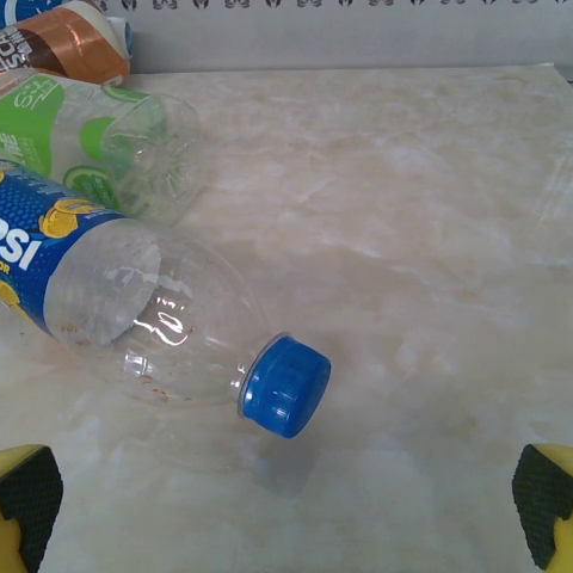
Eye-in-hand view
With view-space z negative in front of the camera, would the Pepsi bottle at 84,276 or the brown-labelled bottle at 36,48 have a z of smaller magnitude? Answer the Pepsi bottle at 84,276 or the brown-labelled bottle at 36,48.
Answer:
The Pepsi bottle
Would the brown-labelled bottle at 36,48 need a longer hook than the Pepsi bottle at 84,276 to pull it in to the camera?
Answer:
Yes
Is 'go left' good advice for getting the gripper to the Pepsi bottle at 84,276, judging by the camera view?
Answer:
Yes
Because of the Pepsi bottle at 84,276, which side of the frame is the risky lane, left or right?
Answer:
Left
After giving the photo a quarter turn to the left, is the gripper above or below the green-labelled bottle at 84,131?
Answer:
Above
